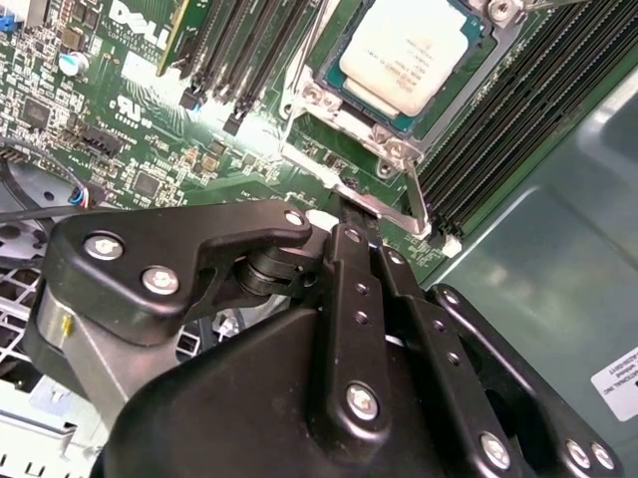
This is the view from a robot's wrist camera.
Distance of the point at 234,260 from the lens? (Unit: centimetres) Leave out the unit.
10.1
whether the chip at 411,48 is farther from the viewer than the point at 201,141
No
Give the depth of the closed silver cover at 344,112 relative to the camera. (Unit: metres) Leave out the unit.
0.180
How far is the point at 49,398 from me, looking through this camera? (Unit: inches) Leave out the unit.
7.3
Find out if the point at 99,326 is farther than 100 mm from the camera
No
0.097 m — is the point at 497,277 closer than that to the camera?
No
